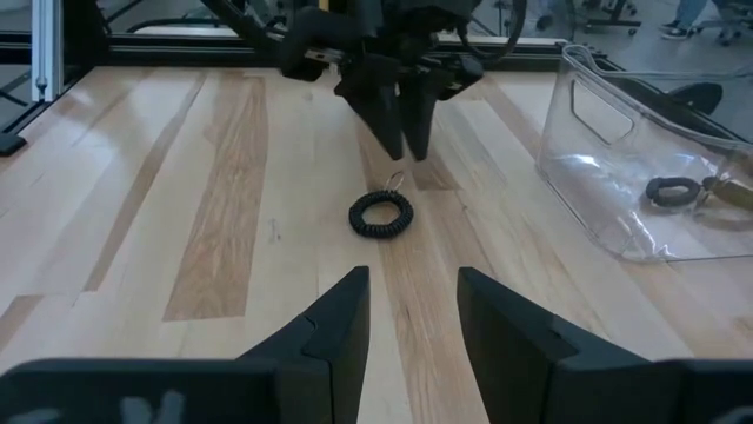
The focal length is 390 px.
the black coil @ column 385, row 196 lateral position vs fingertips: Left by 0.007 meters.
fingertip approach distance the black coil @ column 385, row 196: 0.198 meters.
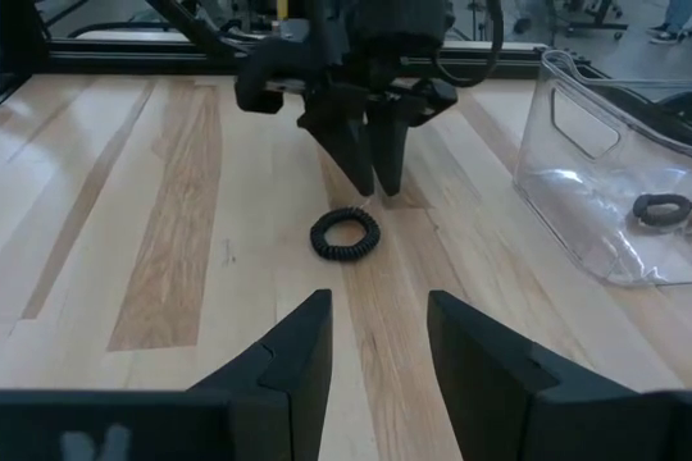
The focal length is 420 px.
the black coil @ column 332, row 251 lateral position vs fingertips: Left by 0.018 meters.
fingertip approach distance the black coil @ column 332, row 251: 0.162 meters.
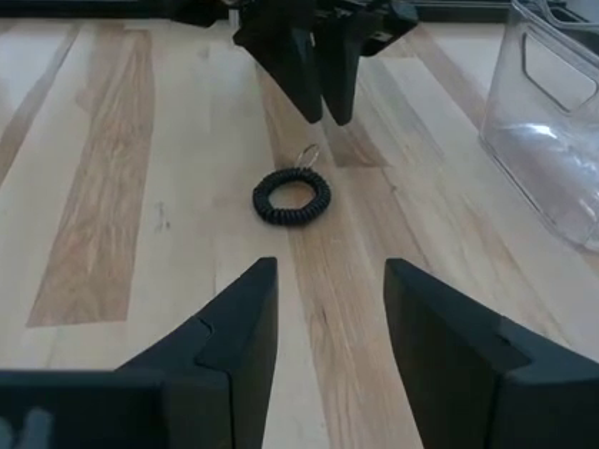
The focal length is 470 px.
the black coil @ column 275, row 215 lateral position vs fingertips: Left by 0.020 meters.
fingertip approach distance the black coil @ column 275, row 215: 0.162 meters.
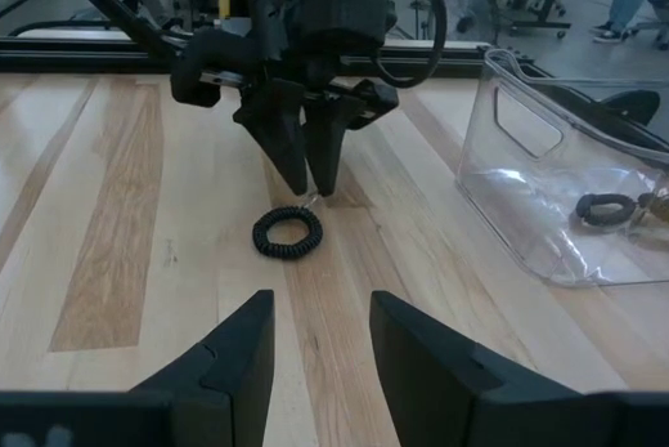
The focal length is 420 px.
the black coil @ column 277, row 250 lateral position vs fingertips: Left by 0.017 meters.
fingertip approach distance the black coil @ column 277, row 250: 0.162 meters.
